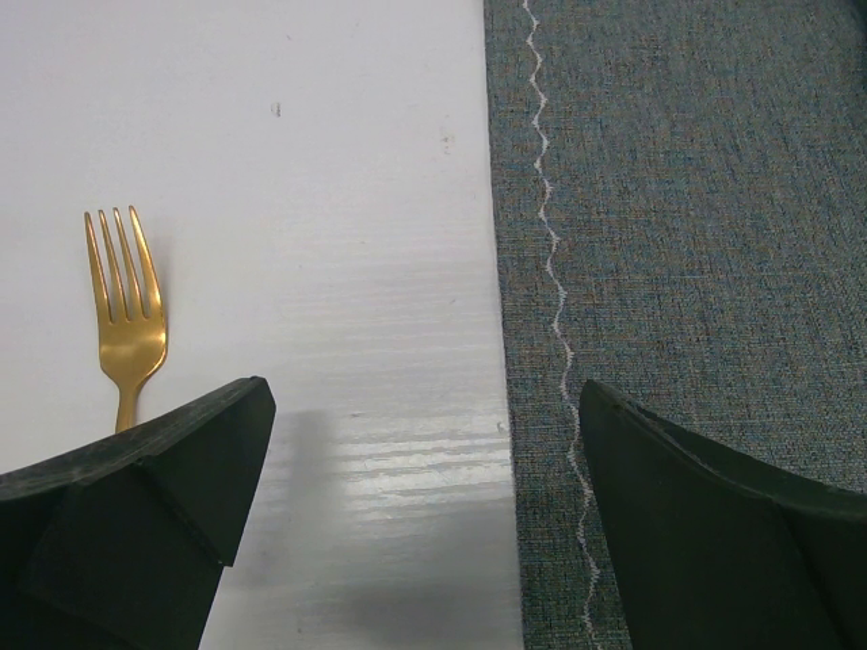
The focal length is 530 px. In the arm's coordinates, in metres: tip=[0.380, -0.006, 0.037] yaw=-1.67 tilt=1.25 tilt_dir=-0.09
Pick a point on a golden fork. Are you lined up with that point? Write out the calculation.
Golden fork: at (133, 344)
Spot straight below the gripper: (430, 415)
Offset right in the picture: about -0.110 m
Offset up in the picture: about 0.024 m
Picture right, in the arm's axes = (cos(yaw), sin(yaw)) = (cos(-1.67), sin(-1.67)) = (-0.099, -0.995)
Picture up, in the arm's axes = (-sin(yaw), cos(yaw)) = (0.995, -0.099)
Move = offset right * picture right + offset up * picture up = -0.110 * (-0.099, -0.995) + 0.024 * (0.995, -0.099) = (0.035, 0.107) m
Goal = tip + move = (0.380, -0.006) + (0.035, 0.107) = (0.415, 0.101) m
Length of the move = sqrt(0.035^2 + 0.107^2) = 0.113 m
Lined up (within 0.02 m)? 0.113 >= 0.02, so no
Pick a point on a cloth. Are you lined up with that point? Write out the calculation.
Cloth: at (679, 141)
Spot straight below the gripper: (430, 415)
Offset right in the picture: about 0.101 m
Offset up in the picture: about 0.114 m
Picture right, in the arm's axes = (cos(yaw), sin(yaw)) = (cos(-1.67), sin(-1.67)) = (-0.099, -0.995)
Picture up, in the arm's axes = (-sin(yaw), cos(yaw)) = (0.995, -0.099)
Move = offset right * picture right + offset up * picture up = 0.101 * (-0.099, -0.995) + 0.114 * (0.995, -0.099) = (0.103, -0.112) m
Goal = tip + move = (0.380, -0.006) + (0.103, -0.112) = (0.483, -0.118) m
Length of the move = sqrt(0.103^2 + (-0.112)^2) = 0.152 m
Lined up (within 0.02 m)? 0.152 >= 0.02, so no
